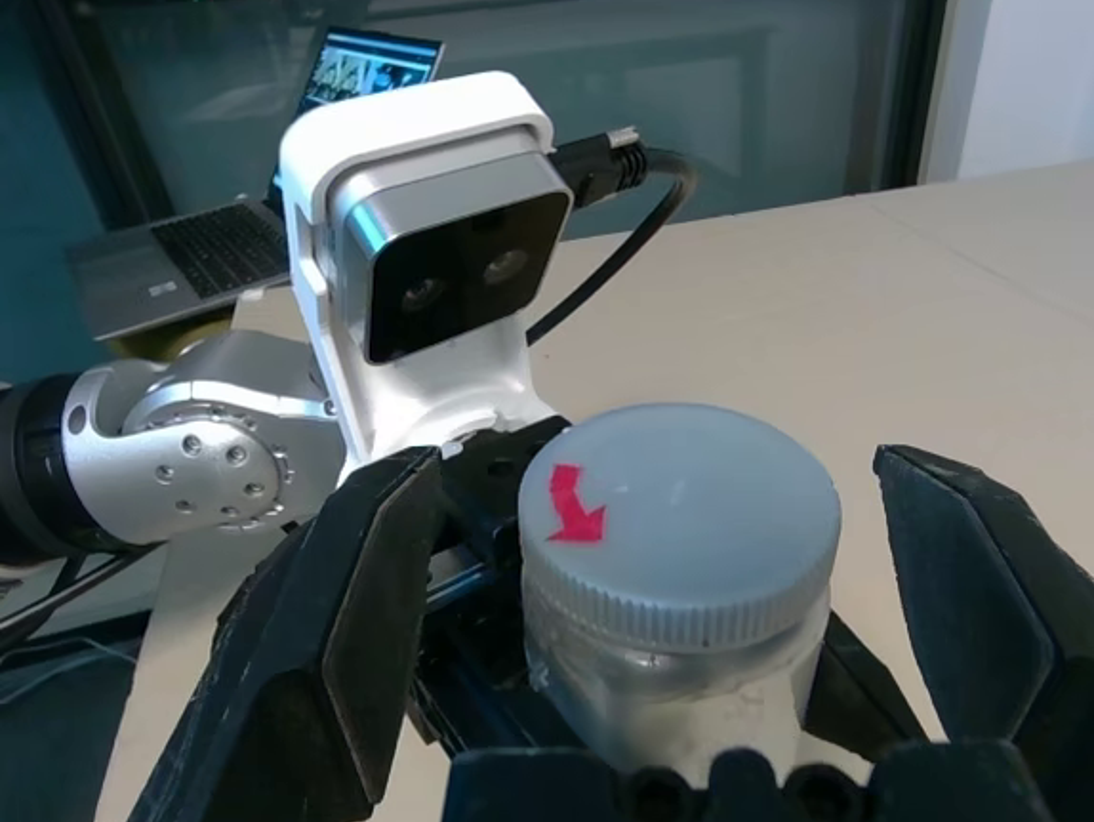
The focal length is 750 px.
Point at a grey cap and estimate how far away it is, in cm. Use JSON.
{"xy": [679, 523], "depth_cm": 12.0}
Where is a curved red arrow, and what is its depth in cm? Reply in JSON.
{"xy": [582, 525], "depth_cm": 12.2}
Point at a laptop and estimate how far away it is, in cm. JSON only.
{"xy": [141, 277], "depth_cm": 69.7}
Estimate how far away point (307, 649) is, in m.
0.078
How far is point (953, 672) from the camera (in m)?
0.097
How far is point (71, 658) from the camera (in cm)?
132.6
